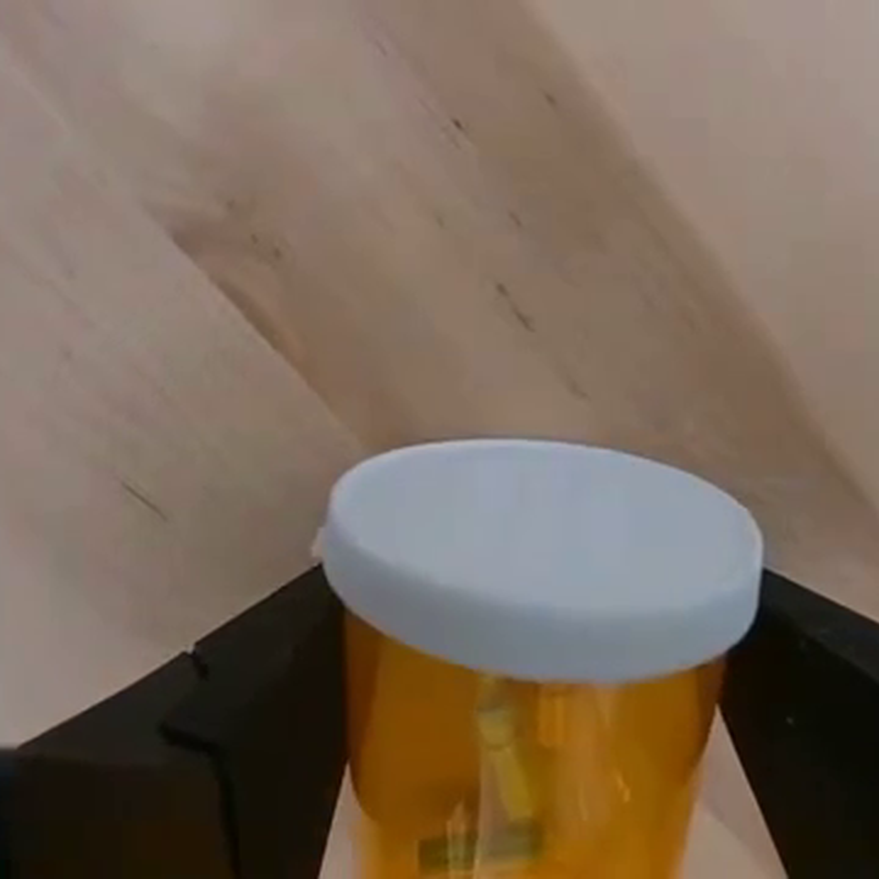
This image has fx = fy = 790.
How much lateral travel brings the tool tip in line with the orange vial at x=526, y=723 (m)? left 0.005
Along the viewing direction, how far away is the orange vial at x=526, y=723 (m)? 0.074
